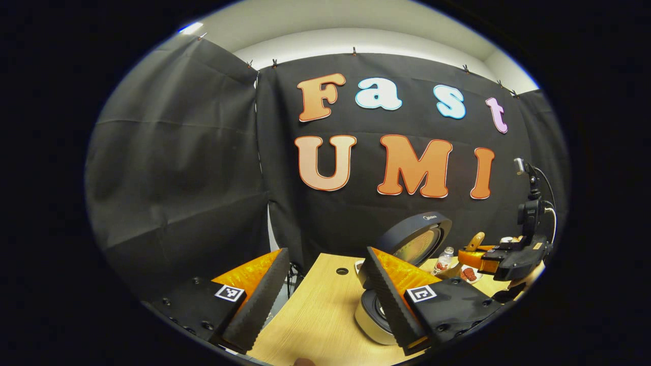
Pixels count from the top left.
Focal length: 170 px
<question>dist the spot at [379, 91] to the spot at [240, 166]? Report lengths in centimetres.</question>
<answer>about 82.7 centimetres</answer>
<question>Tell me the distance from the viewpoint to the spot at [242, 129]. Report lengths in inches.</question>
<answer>about 29.7 inches</answer>
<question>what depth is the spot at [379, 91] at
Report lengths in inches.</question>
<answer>about 26.0 inches</answer>
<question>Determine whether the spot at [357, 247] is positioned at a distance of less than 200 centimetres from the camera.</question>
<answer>yes</answer>
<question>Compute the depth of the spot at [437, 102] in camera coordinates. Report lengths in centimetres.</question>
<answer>about 58.0 centimetres</answer>
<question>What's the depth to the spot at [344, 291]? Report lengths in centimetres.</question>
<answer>about 50.4 centimetres</answer>
